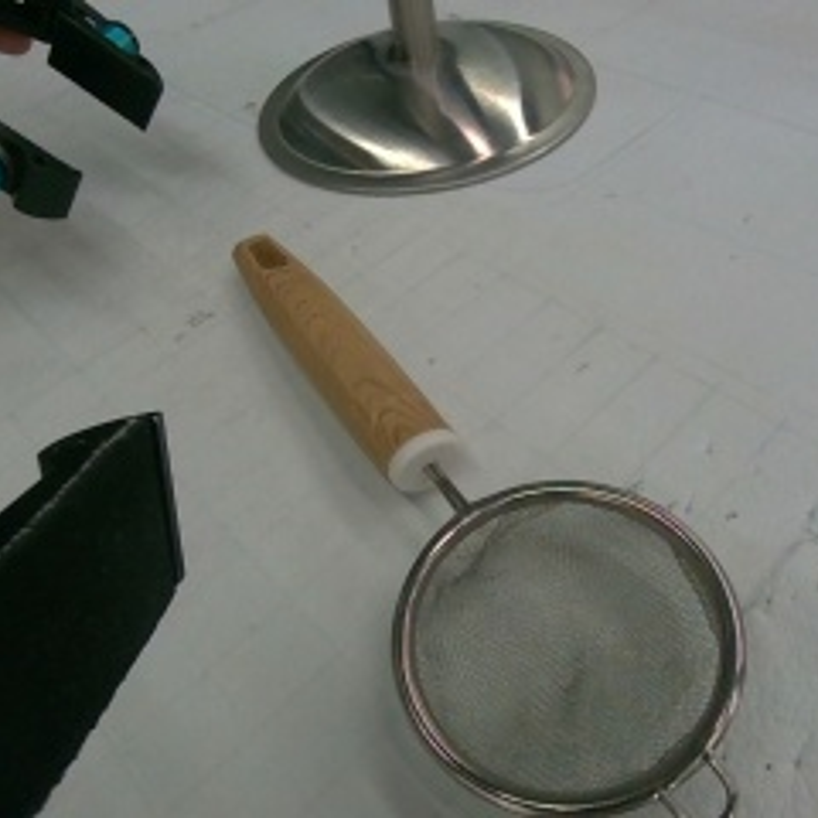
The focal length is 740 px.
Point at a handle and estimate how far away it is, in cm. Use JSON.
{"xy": [397, 424], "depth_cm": 18.1}
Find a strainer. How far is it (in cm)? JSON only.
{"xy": [570, 632], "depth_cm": 16.4}
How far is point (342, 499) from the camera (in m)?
0.195
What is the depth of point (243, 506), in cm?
19.8
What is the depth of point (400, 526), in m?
0.187
